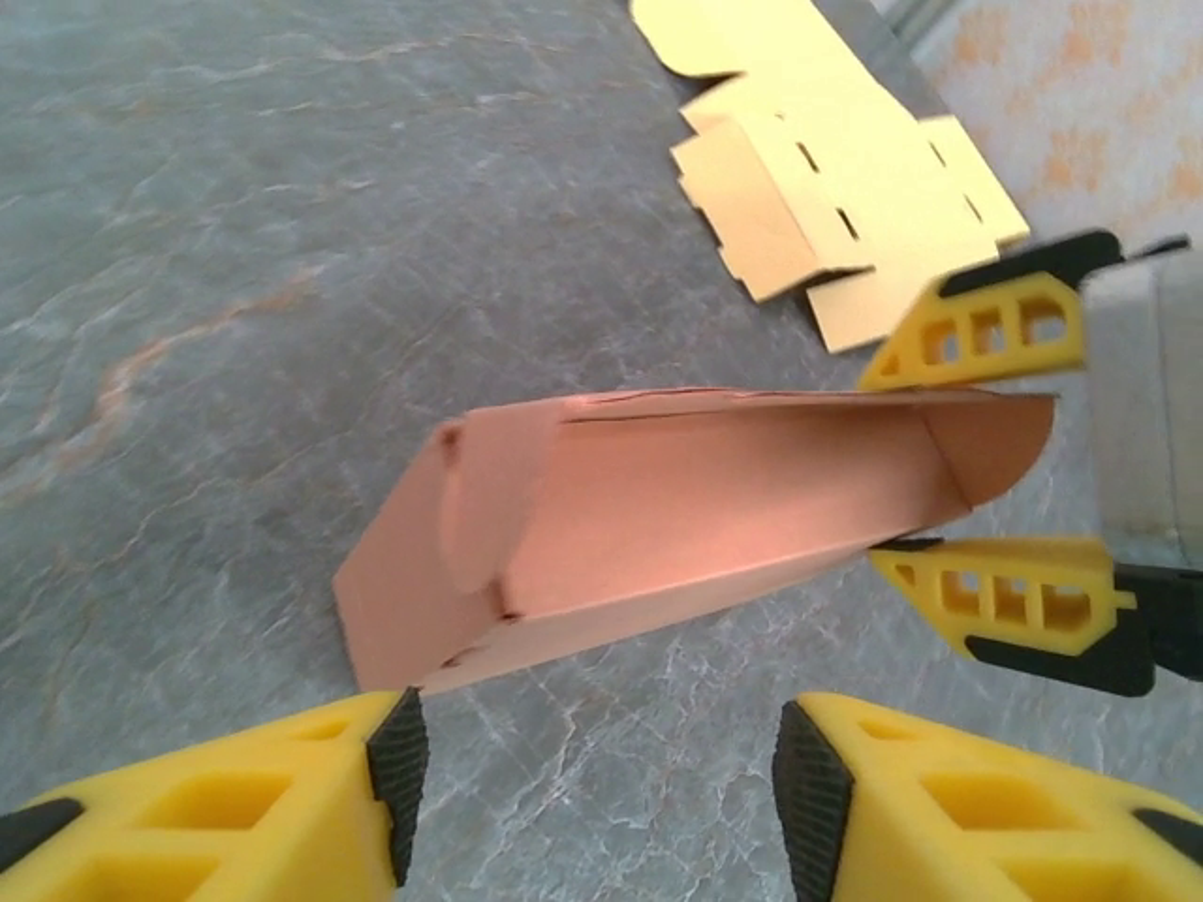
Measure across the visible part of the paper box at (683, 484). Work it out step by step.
Real span ≈ 18.7 cm
Edge pixels: (334, 586), (997, 394)
Apparent span = √((997 − 334)² + (586 − 394)²) = 690 px
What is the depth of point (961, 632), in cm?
18.0
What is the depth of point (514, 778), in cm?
21.7
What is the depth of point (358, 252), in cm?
27.6
